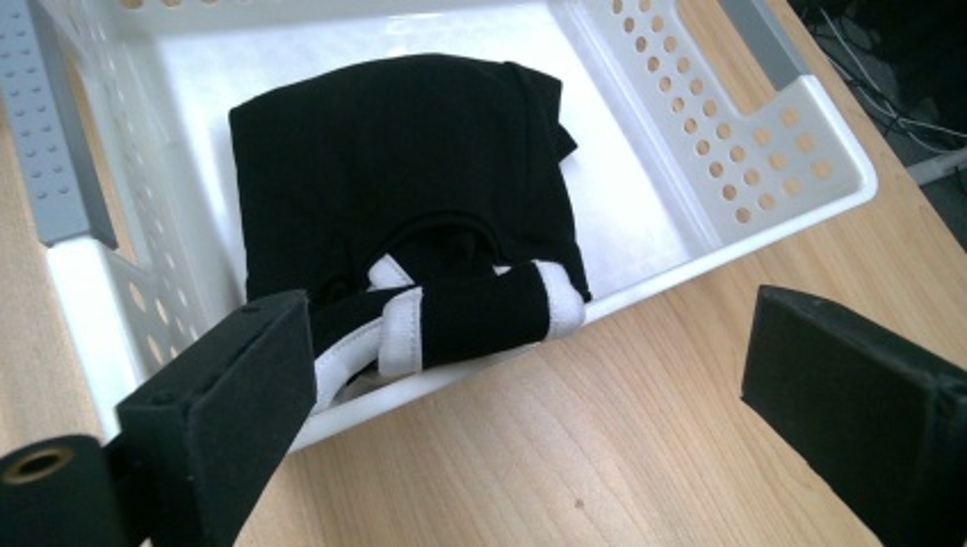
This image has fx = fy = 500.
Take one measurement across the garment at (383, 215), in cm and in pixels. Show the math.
True size ≈ 13.7 cm
Opposite edges: (243, 229), (566, 198)
Apparent size = √((566 - 243)² + (229 - 198)²) = 324 px
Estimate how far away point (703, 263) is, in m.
0.170
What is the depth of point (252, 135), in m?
0.202
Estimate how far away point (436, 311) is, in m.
0.122
